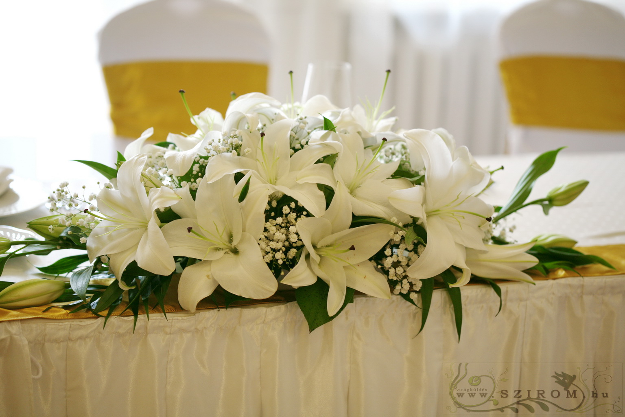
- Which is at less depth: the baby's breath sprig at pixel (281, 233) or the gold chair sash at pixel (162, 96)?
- The baby's breath sprig
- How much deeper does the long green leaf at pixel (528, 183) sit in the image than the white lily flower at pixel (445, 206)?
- About 5.0 inches
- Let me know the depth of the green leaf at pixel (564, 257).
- About 39.2 inches
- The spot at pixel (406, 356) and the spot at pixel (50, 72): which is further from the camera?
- The spot at pixel (50, 72)
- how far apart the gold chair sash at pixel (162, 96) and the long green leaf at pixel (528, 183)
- About 48.9 inches
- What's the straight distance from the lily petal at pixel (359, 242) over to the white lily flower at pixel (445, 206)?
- About 4.4 inches
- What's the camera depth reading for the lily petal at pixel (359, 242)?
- About 32.3 inches
